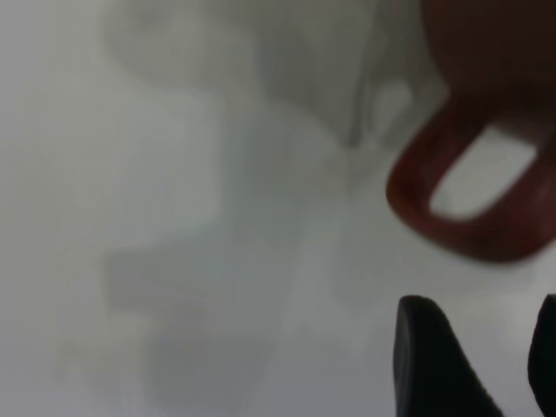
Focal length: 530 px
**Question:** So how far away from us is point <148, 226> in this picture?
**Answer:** roughly 0.197 m

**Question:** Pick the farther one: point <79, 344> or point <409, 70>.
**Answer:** point <79, 344>

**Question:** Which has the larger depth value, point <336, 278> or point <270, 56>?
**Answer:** point <336, 278>

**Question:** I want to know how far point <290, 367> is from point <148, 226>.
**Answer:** roughly 0.083 m

